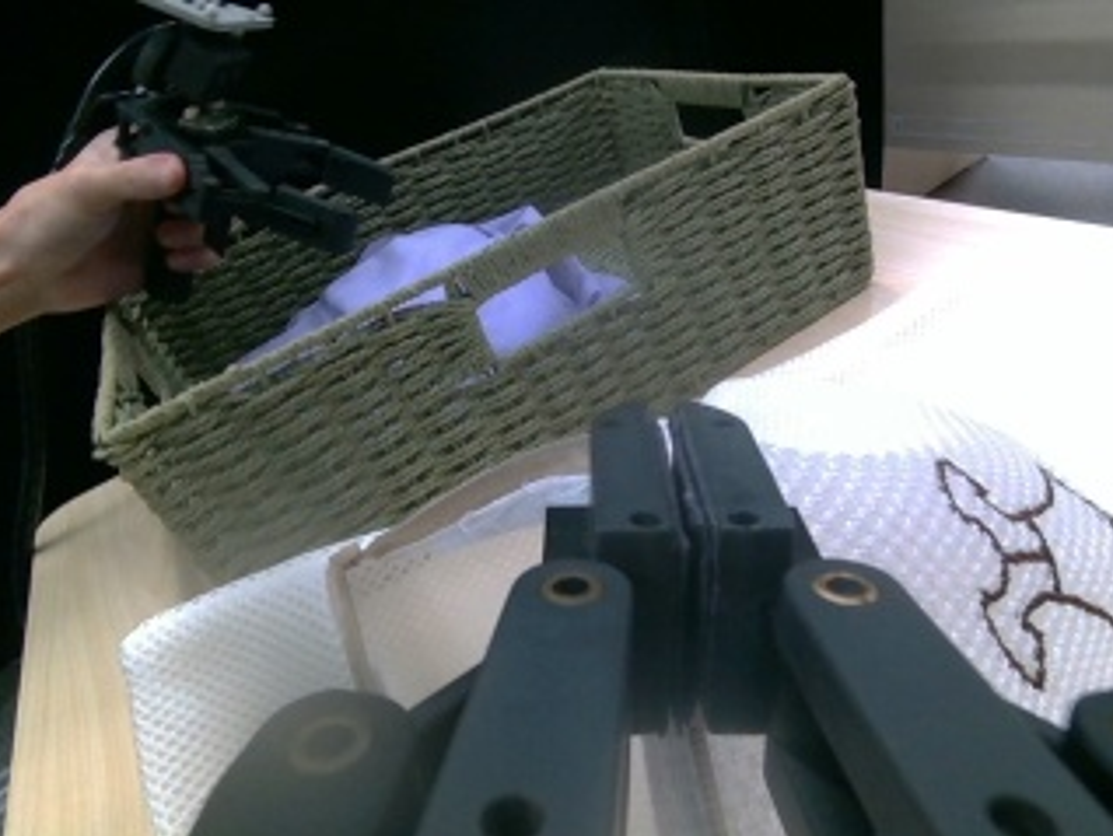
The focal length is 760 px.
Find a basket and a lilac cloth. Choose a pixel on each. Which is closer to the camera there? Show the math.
Basket: at (281, 449), depth ~ 31.0 cm
Lilac cloth: at (565, 288), depth ~ 43.6 cm
Compare the depths: 31.0 < 43.6
Closer to the camera: basket
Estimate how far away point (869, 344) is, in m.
0.376
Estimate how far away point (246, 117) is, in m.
0.417
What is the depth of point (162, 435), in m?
0.286
